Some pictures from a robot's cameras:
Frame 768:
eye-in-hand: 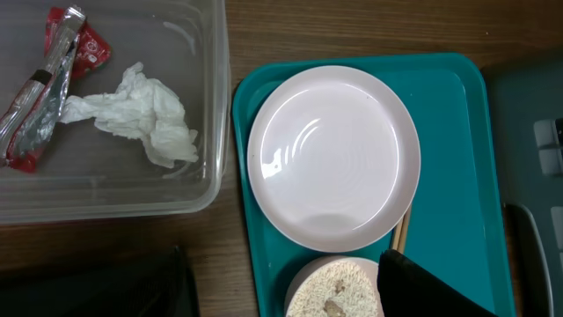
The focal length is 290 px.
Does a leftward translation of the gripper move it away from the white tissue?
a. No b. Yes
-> a
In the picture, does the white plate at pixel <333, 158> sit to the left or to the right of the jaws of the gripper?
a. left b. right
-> b
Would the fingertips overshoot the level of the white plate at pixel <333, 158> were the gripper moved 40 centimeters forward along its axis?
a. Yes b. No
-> a
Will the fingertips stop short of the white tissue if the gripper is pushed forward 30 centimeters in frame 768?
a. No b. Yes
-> a
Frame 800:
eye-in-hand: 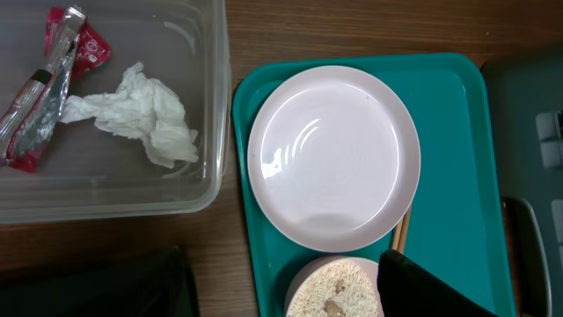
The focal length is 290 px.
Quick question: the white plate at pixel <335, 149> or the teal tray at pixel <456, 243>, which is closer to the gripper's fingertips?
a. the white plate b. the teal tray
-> a
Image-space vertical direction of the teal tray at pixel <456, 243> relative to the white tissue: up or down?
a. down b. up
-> a
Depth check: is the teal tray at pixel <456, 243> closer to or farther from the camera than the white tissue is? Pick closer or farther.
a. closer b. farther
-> b
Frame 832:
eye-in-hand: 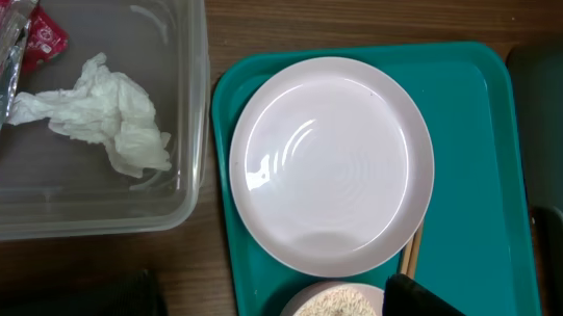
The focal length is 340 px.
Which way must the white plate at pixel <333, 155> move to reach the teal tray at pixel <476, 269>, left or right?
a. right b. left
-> a
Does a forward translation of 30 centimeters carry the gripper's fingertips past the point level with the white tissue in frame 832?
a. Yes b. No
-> a
